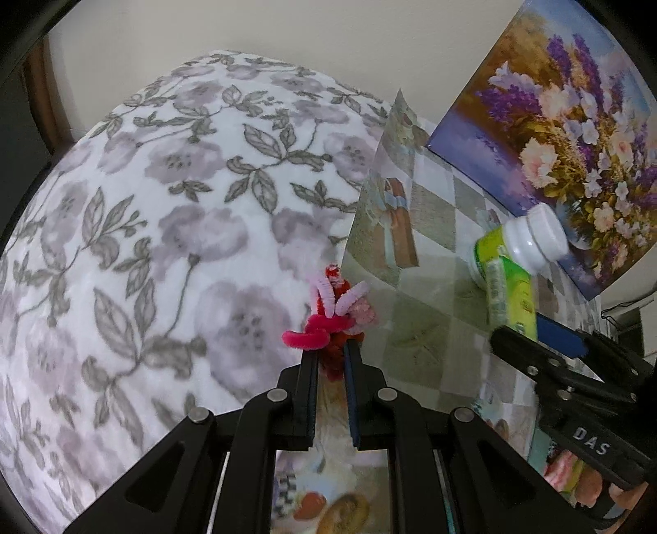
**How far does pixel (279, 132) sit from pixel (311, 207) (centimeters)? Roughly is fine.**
I'd say 10 centimeters.

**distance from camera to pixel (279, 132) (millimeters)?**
216 millimeters from the camera.

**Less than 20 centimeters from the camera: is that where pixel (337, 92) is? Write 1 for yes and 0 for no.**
0

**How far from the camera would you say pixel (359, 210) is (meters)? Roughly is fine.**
Around 0.18 meters.

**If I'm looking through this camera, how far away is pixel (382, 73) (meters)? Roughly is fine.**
It's about 0.28 meters away.

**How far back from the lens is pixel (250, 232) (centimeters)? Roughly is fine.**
Estimated at 17 centimeters.

